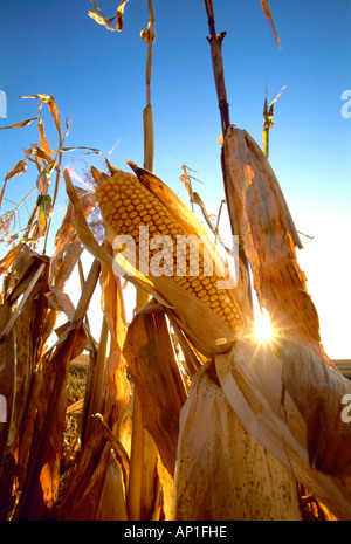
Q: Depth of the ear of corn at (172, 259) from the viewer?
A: 0.271 m
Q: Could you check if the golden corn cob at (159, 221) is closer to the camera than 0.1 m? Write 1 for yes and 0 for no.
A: 0
